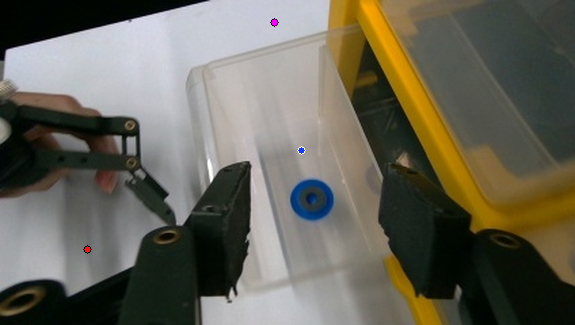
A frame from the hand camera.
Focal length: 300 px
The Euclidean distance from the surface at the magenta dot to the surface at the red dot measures 26.6 centimetres.
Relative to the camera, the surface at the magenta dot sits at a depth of 29.9 centimetres.
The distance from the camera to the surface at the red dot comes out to 23.1 centimetres.
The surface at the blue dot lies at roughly 24.5 centimetres from the camera.
